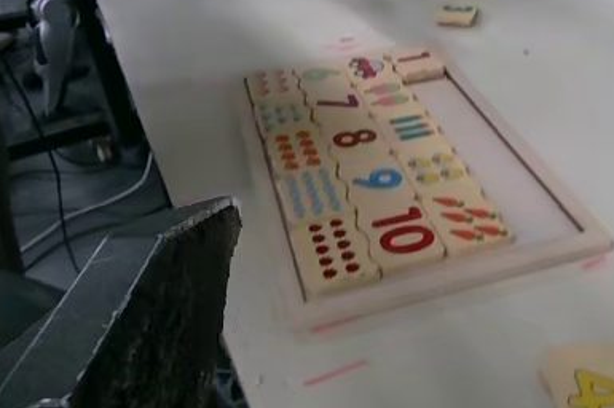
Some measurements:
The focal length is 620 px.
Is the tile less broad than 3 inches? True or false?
True
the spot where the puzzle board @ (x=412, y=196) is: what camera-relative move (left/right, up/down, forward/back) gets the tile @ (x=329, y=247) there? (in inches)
right: 1.3; up: 0.7; forward: 1.0
